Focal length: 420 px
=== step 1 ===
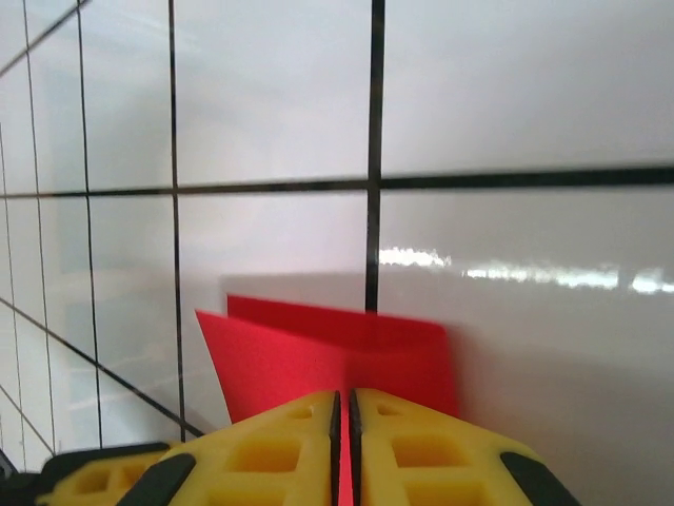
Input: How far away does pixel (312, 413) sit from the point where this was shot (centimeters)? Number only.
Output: 7.8
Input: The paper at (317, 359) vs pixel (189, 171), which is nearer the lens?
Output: paper at (317, 359)
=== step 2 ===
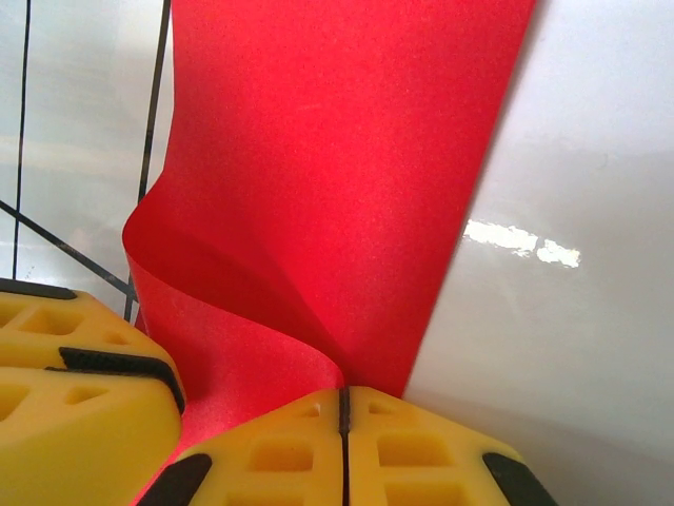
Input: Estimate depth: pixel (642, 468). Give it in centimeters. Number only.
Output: 6.5
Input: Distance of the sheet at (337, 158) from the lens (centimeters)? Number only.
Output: 9.0
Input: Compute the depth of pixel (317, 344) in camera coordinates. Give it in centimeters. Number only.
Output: 9.7
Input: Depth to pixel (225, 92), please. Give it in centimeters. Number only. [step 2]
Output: 10.7
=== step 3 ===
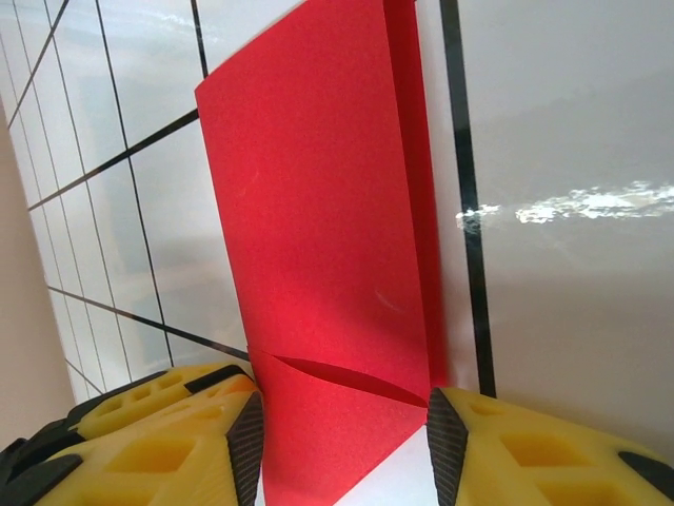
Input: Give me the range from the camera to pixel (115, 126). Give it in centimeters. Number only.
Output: 23.3
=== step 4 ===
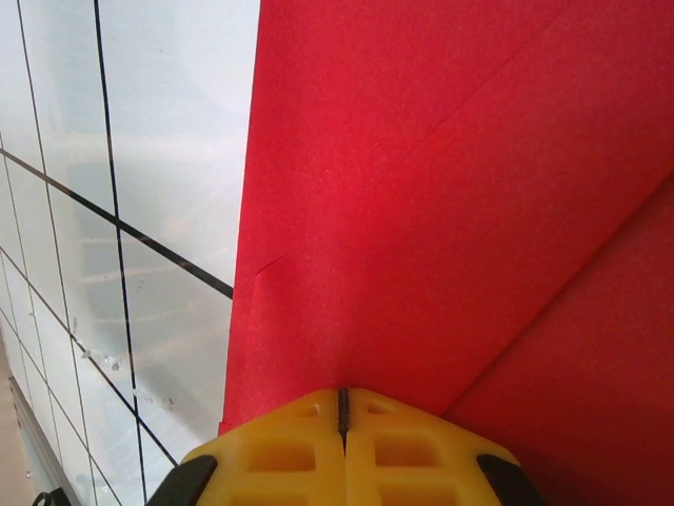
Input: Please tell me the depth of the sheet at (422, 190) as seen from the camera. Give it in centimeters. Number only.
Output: 6.8
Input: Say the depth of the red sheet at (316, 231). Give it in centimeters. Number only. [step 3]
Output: 12.2
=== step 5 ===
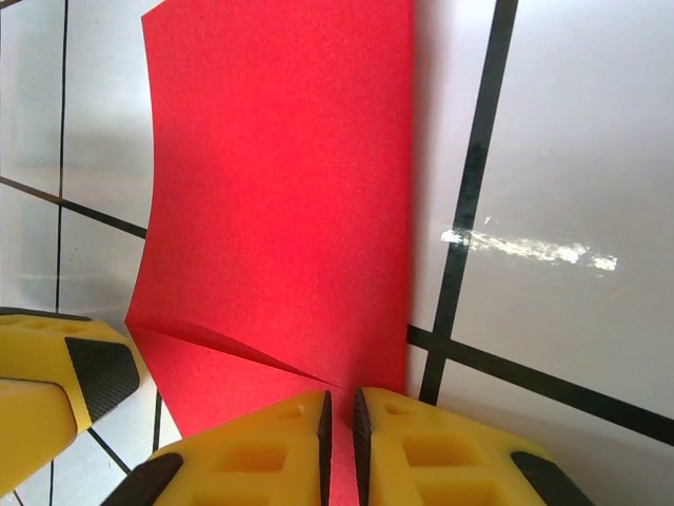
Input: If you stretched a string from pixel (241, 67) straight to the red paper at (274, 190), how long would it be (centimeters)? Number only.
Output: 3.6
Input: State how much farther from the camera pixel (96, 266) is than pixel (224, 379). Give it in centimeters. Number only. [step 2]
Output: 4.6
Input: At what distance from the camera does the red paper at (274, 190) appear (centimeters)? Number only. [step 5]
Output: 10.7
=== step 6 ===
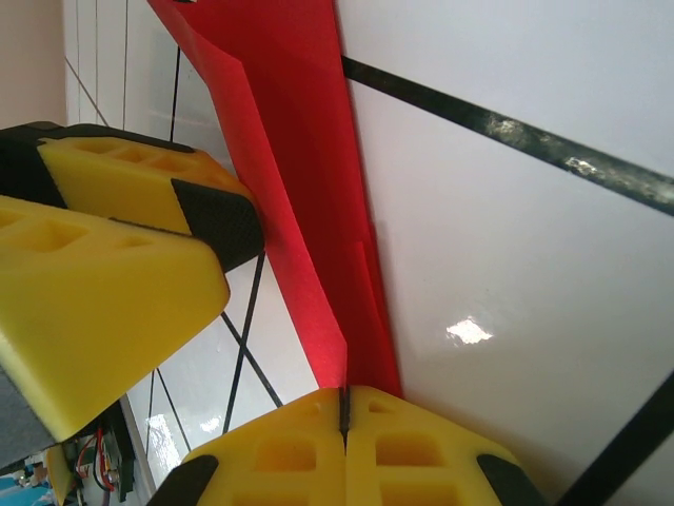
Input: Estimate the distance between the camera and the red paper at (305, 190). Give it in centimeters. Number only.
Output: 9.1
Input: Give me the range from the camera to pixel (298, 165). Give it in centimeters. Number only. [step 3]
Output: 12.3
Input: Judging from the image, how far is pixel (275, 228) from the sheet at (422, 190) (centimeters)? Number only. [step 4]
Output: 3.9
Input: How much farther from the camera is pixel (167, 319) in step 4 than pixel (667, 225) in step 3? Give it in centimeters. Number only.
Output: 9.2
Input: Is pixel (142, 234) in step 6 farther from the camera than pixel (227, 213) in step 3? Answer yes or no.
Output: no
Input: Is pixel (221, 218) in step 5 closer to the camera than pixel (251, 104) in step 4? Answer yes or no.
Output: no
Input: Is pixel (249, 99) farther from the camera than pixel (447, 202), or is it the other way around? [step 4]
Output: pixel (249, 99)
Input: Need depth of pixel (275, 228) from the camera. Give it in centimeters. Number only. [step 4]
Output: 9.5
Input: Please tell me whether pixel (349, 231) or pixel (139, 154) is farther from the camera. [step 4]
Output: pixel (139, 154)
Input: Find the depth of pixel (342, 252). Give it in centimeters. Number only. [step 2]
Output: 9.2
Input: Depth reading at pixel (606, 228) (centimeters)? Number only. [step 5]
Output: 6.5
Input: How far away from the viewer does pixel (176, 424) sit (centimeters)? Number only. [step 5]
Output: 14.0
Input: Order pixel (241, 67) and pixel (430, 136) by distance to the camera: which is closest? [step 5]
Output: pixel (430, 136)
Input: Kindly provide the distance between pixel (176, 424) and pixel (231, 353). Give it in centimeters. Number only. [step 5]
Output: 4.2
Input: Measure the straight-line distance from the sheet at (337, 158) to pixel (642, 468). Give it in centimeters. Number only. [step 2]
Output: 7.7
